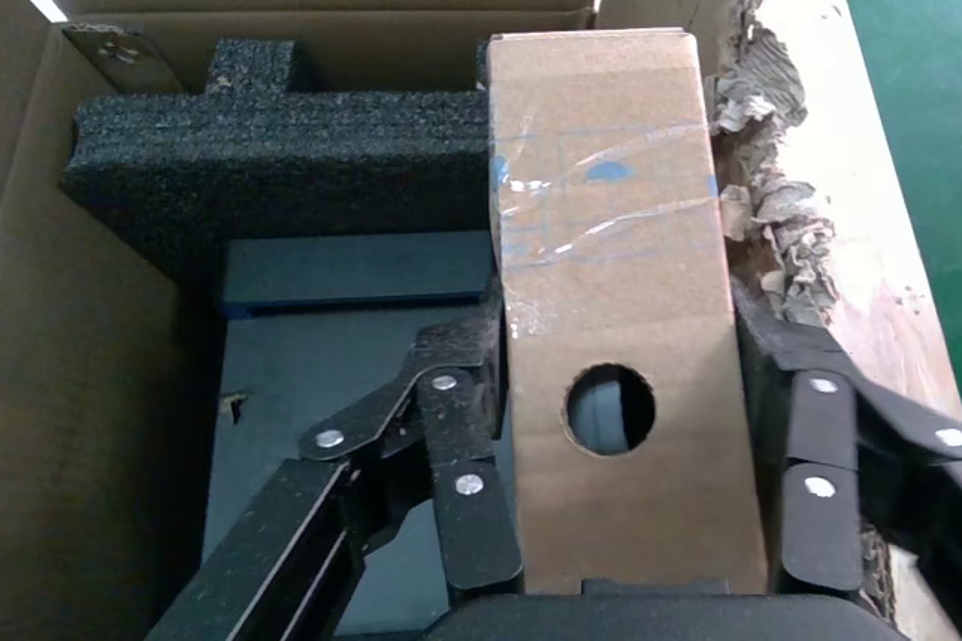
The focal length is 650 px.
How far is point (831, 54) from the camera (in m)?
1.206
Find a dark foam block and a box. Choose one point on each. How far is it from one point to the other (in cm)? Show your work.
Dark foam block: pixel (247, 162), depth ≈ 31.7 cm
Box: pixel (75, 428), depth ≈ 32.5 cm
Gap in the image plane ≈ 16.1 cm
Depth gap = 32.5 - 31.7 = 0.8 cm
Total distance = sqrt(gap in the image plane^2 + depth gap^2) = sqrt(16.1^2 + 0.8^2) = 16.1 cm
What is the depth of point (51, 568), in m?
0.305
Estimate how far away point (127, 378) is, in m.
0.367
